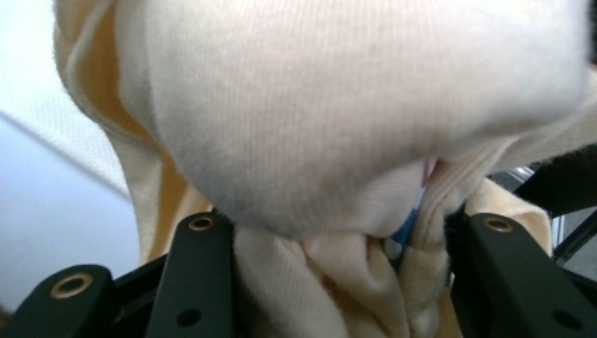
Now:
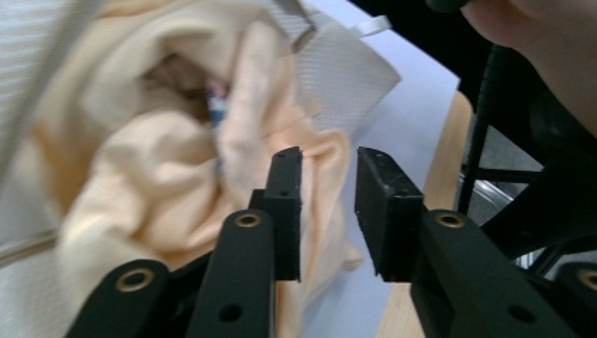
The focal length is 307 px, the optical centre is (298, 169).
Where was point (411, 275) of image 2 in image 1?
on the gripper
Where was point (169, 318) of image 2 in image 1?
on the gripper
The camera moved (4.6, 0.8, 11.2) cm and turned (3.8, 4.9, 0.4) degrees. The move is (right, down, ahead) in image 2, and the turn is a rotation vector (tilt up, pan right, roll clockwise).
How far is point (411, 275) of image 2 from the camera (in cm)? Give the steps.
Same point in image 1: it moves with the camera, so can't triangulate
Estimated depth ≈ 8.0 cm
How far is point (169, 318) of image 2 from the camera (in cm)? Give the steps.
Same point in image 1: it moves with the camera, so can't triangulate
Estimated depth ≈ 5.8 cm
